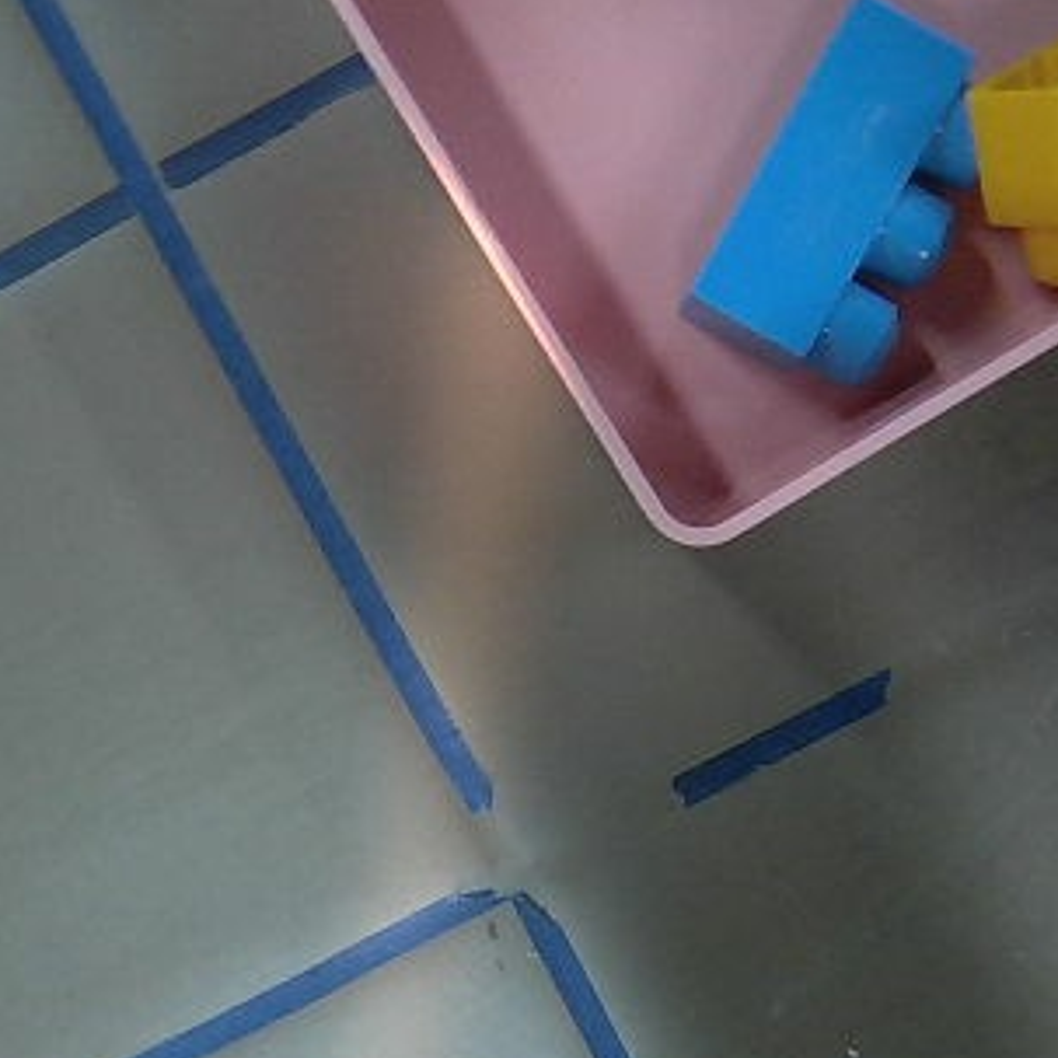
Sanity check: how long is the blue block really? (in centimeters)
10 cm
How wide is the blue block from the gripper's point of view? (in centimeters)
6 cm
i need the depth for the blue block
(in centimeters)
46 cm
